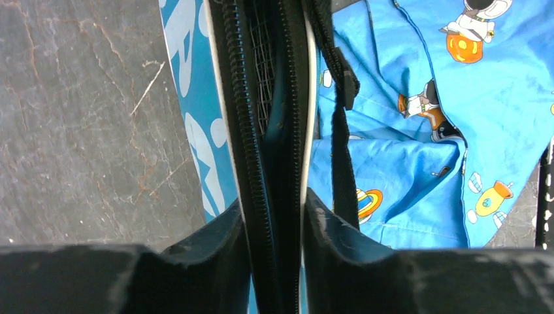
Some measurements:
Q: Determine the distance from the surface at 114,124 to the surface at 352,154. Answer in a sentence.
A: My estimate is 10.0 inches.
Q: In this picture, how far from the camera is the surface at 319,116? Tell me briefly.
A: 10.9 inches, roughly.
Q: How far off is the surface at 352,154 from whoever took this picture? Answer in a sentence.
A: I'd say 10.2 inches.
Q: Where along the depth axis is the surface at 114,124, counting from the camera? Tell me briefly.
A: Depth: 12.1 inches.
